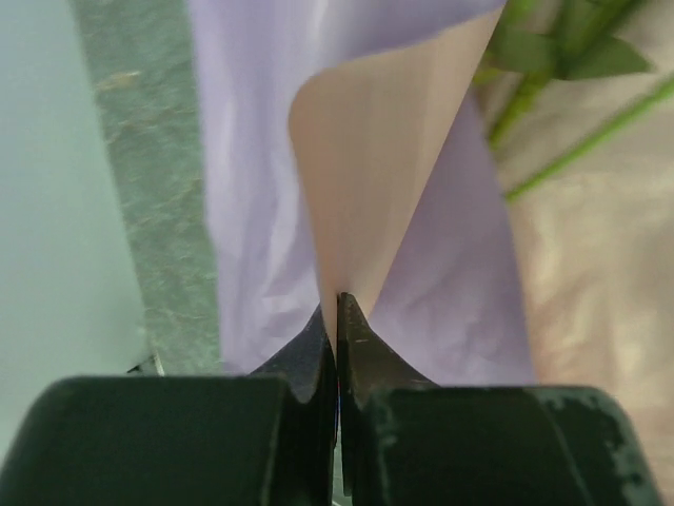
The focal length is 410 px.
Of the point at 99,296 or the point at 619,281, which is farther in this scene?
the point at 99,296

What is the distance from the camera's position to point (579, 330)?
0.185 metres

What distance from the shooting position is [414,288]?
0.707ft

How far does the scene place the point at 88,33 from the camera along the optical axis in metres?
0.306

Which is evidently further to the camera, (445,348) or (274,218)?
(274,218)

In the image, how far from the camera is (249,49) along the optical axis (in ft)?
0.757

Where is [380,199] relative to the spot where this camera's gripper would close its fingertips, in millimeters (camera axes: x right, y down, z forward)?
(18, -42, 27)

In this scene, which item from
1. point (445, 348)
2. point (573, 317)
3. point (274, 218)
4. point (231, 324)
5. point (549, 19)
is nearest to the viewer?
point (549, 19)

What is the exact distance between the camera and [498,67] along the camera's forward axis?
0.166m

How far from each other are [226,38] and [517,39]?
0.161 m

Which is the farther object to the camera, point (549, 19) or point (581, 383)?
point (581, 383)

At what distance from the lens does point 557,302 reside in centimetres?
18.6

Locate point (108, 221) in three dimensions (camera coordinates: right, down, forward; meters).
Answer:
(-0.253, -0.035, 0.442)

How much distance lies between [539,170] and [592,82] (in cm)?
3.6

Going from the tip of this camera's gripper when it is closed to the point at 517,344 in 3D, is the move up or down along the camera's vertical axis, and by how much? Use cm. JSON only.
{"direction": "down", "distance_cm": 2.5}

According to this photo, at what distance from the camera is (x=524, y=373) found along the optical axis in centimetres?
20.4

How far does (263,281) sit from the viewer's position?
29.5cm

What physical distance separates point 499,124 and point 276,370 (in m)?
0.144

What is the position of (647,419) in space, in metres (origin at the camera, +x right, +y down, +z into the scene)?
(0.136, 0.074, 0.182)

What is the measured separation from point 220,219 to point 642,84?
0.251 metres

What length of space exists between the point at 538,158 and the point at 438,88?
5.1 centimetres

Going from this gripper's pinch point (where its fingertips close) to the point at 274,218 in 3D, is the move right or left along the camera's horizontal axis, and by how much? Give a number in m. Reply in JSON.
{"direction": "left", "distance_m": 0.043}

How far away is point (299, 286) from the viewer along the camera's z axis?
27.5 centimetres

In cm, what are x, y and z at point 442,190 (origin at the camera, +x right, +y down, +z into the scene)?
(4.6, -2.9, 18.9)

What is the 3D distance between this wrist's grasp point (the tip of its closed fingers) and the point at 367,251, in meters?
0.034

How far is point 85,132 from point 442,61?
1.176 ft

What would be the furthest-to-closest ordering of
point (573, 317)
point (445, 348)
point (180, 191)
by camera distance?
point (180, 191), point (445, 348), point (573, 317)
